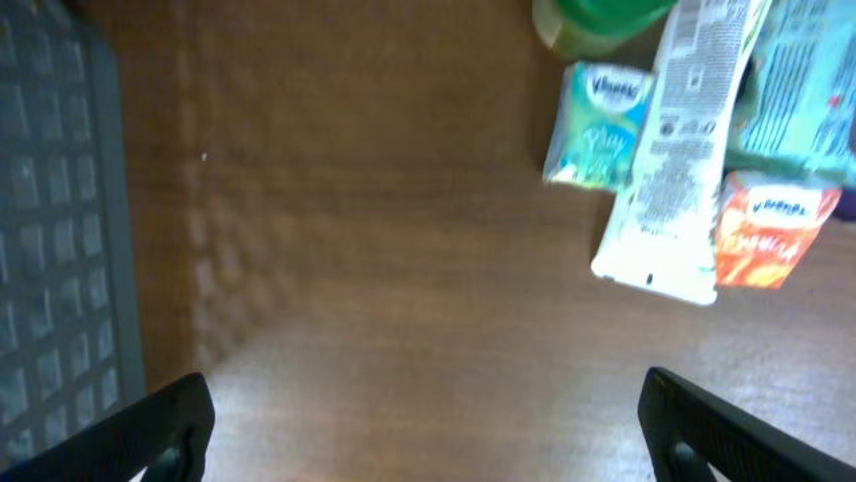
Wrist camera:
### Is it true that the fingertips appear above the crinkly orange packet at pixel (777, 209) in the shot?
No.

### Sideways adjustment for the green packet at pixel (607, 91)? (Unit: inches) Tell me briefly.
Roughly 4.3 in right.

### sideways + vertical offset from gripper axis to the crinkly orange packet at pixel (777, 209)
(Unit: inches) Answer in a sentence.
It's 8.0 in right and 0.8 in down in the gripper's frame.

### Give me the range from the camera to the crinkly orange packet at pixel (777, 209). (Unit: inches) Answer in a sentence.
The crinkly orange packet at pixel (777, 209) sits about 9.9 in away.

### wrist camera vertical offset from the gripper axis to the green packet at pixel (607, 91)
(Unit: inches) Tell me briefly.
Moving 1.5 in up aligns it.

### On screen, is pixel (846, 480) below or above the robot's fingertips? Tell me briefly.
Pixel (846, 480) appears below the robot's fingertips in the photo.

